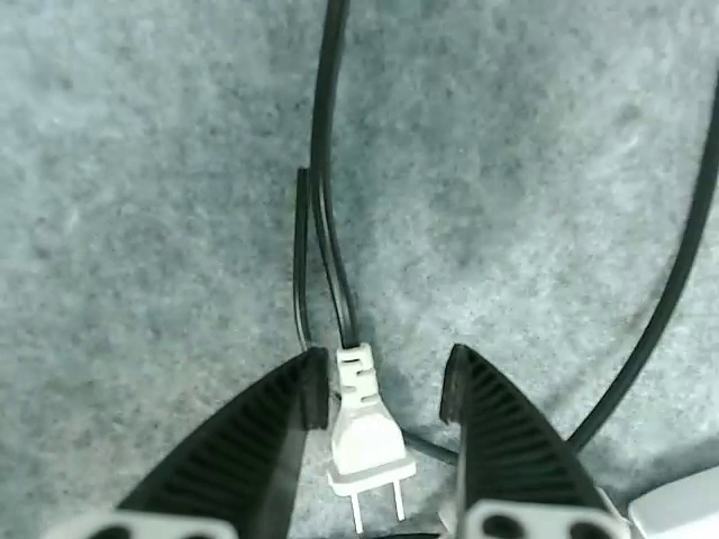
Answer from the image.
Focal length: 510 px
Which sits further from the lens, the spot at (298, 383) or the spot at (289, 305)?
A: the spot at (289, 305)
B: the spot at (298, 383)
=> A
Along the viewing direction, how far away is the spot at (124, 289)?
A: 3.1in
B: 8.4in
C: 5.1in
=> C
Along the viewing direction, how far away is the spot at (307, 133)?
A: 5.0in
B: 10.2in
=> A
